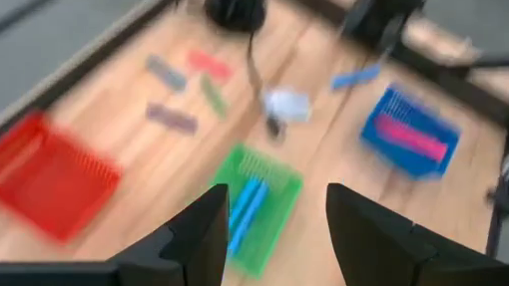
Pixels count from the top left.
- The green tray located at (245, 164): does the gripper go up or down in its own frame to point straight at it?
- Shift down.
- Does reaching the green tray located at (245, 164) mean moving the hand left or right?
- I'd say left.
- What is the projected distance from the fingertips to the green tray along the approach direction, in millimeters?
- About 360 mm, forward only.
